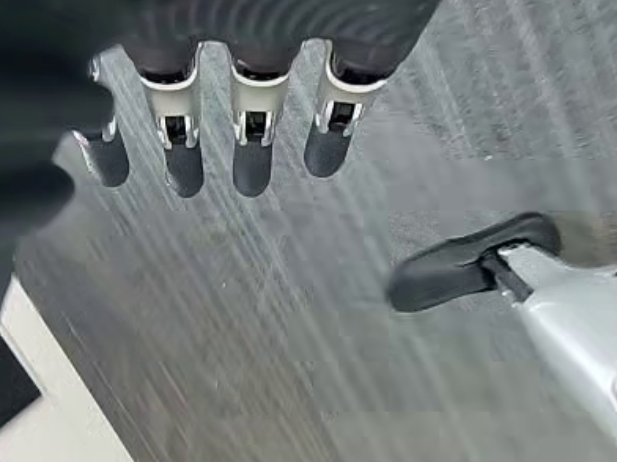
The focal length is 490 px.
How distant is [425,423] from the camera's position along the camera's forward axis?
83.2 cm

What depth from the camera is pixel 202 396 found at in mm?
1028

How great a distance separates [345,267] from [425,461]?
0.37 metres

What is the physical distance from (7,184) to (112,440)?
54.50 inches

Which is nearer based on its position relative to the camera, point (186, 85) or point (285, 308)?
point (186, 85)

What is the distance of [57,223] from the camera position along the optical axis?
98.2 cm

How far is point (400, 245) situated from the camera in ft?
2.40

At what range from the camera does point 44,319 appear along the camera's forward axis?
1.15 meters

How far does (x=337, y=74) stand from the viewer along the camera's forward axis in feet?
0.40

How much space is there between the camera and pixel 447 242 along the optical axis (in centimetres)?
70.6

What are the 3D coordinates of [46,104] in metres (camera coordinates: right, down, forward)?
(-0.032, -0.015, 0.057)

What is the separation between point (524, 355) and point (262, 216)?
410 mm

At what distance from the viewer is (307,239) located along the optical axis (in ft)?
2.56

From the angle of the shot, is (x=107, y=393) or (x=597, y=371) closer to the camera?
(x=597, y=371)

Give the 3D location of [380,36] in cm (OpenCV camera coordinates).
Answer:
(1.2, -3.5, 9.7)

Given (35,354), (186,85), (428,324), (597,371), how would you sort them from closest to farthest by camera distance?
(186,85)
(597,371)
(428,324)
(35,354)

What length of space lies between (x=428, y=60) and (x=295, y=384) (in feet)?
1.88

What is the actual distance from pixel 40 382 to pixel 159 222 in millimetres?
589

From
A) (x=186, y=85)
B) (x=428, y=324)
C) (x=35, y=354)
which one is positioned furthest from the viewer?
(x=35, y=354)

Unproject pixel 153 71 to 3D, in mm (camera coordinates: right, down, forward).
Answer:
(-38, -39, 120)

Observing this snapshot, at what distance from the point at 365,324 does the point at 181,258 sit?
34.4 centimetres

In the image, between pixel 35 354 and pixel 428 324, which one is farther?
pixel 35 354

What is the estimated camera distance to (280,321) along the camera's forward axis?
0.86 meters
